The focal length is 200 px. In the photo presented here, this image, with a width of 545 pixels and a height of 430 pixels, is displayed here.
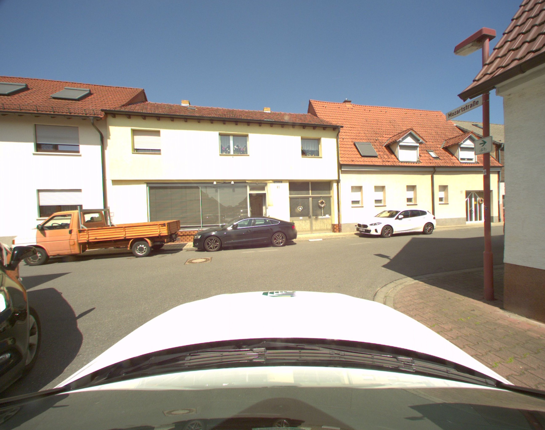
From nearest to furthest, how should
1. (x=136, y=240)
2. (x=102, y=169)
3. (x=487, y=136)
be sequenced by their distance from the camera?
1. (x=487, y=136)
2. (x=136, y=240)
3. (x=102, y=169)

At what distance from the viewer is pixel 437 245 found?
772cm

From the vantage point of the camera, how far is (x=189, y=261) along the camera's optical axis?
21.1 ft

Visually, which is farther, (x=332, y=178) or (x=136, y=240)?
(x=332, y=178)

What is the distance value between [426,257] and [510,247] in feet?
11.4

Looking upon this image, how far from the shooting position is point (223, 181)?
37.2 ft

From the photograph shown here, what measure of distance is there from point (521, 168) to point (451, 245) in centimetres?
611

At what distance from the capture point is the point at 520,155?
2.80 m

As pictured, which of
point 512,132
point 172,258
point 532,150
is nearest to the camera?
point 532,150

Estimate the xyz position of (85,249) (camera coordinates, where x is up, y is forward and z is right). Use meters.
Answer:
(-1.33, 7.74, -7.24)

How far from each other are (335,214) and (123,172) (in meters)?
11.8

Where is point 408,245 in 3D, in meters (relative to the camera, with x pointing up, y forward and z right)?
(-1.20, 7.87, 5.08)

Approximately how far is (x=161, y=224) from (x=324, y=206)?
9.12 meters

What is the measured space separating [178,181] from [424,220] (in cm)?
1333

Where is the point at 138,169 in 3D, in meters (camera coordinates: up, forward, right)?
(2.18, 10.25, -6.93)

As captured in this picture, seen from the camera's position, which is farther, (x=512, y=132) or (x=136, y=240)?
(x=136, y=240)

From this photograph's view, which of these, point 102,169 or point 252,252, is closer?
point 252,252

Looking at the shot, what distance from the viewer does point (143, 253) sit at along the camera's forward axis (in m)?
7.85

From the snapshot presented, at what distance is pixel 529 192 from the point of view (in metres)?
2.72

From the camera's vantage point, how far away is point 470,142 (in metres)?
3.51

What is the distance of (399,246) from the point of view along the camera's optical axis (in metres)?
7.78

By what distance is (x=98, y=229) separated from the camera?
7.44 m

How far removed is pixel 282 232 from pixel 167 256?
476cm
